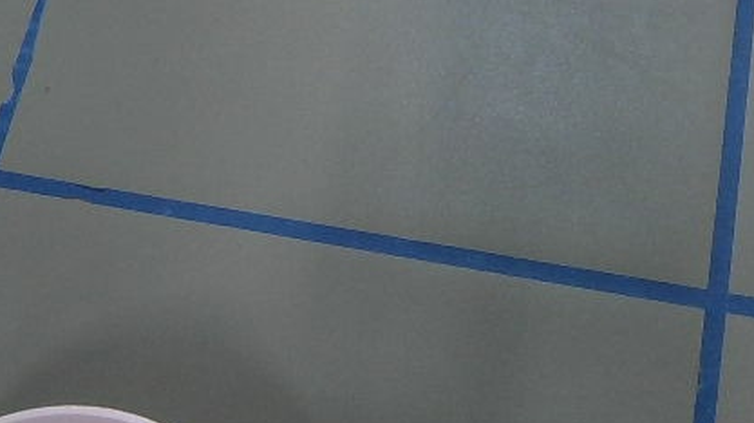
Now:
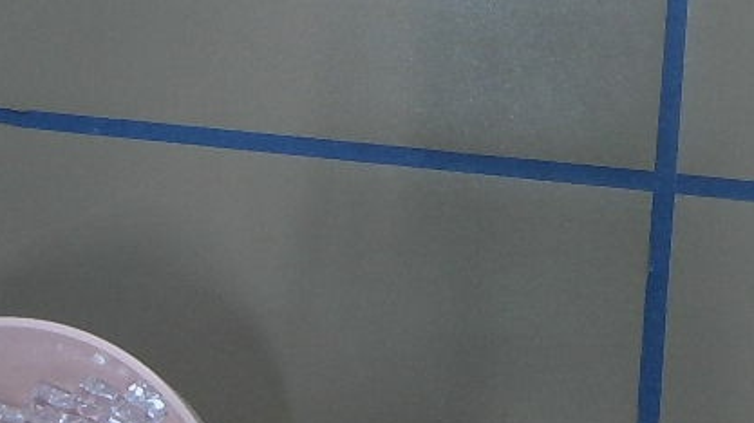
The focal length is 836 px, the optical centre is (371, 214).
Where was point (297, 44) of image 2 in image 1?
[365, 141]
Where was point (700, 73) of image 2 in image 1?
out of view
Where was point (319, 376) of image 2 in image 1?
out of view
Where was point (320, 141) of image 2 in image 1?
[384, 238]
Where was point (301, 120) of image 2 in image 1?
[365, 215]
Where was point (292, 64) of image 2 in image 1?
[359, 160]
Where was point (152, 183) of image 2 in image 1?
[219, 268]
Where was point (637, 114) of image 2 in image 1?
[692, 232]
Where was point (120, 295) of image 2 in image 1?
[182, 376]
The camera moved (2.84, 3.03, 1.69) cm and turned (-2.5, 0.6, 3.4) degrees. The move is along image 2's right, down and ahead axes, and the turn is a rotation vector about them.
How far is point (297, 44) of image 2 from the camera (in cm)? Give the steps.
Same point in image 1: (365, 141)
Lens distortion: small
Corrected for the turn = (365, 141) rotated by (2.5, -0.6, -3.4) degrees = (351, 105)
Parallax in y = 105 - 44 = 61 px
Pixels from centre = 105 - 214 = -109 px
Depth = (focal length * move down - pixels from centre * move ahead) / parallax = (836 * 3.03 - (-109) * 1.69) / 61 = (2533.08 - (-184.21)) / 61 = 2717.29 / 61 = 44.5 cm
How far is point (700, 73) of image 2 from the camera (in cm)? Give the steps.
Same point in image 1: out of view, so can't triangulate
Depth: about 41.7 cm
